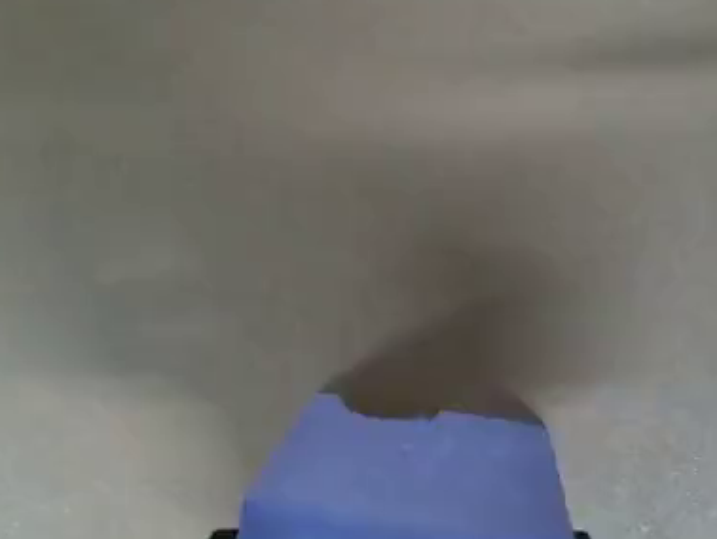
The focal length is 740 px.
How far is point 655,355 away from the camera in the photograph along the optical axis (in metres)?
0.169

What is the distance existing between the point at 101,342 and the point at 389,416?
0.240 feet

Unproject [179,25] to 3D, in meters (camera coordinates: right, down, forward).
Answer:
(-0.040, -0.055, 0.175)

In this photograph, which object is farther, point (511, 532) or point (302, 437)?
point (302, 437)

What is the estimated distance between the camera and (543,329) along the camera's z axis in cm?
17.2

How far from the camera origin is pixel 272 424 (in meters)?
0.185

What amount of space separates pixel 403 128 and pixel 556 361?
6.6cm

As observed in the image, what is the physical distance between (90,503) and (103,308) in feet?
0.170

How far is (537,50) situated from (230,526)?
0.455 ft

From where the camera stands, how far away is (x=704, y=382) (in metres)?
0.168

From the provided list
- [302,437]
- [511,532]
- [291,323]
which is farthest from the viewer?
[291,323]

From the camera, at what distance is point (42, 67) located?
181 mm

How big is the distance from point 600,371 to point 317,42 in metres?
0.101

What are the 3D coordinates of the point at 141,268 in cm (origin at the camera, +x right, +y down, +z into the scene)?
(-5.2, 0.0, 18.4)

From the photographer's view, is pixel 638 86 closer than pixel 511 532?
No

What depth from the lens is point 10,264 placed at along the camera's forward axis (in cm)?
18.9

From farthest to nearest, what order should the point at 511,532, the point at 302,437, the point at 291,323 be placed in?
the point at 291,323 > the point at 302,437 > the point at 511,532

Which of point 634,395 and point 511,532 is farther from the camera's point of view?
point 634,395

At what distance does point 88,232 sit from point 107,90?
34 mm

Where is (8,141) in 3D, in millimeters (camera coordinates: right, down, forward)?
(-82, -30, 185)

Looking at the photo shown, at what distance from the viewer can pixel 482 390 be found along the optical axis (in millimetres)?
176

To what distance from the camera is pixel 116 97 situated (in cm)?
17.9

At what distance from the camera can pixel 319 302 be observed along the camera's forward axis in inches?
7.05
